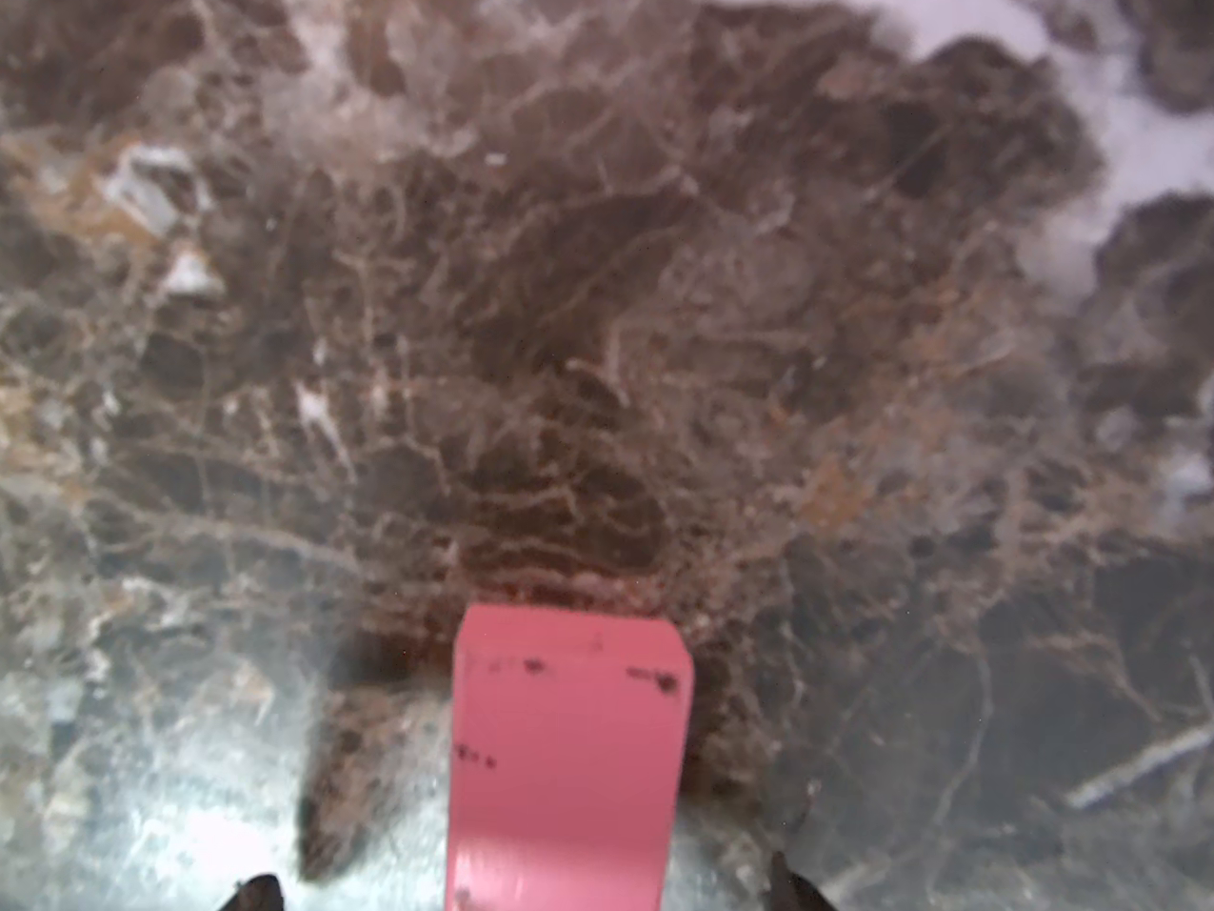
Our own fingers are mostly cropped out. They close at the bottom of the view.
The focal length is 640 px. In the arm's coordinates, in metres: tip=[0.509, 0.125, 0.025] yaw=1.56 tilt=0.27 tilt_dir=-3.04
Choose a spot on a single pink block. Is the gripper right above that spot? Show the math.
Single pink block: at (563, 820)
Going straight down, the gripper lands at: (523, 905)
Gap right in the picture: about 0.005 m
Gap up in the picture: about 0.019 m
Picture right, in the arm's axes = (cos(yaw), sin(yaw)) = (cos(1.56), sin(1.56)) = (0.011, 1.000)
Picture up, in the arm's axes = (-sin(yaw), cos(yaw)) = (-1.000, 0.011)
Move = gap right * picture right + gap up * picture up = 0.005 * (0.011, 1.000) + 0.019 * (-1.000, 0.011) = (-0.019, 0.005) m
New position = tip + move = (0.509, 0.125) + (-0.019, 0.005) = (0.490, 0.130) m
Length of the move = sqrt((-0.019)^2 + 0.005^2) = 0.01965 m
Lined up (within 0.02 m)? 0.01965 < 0.02, so yes
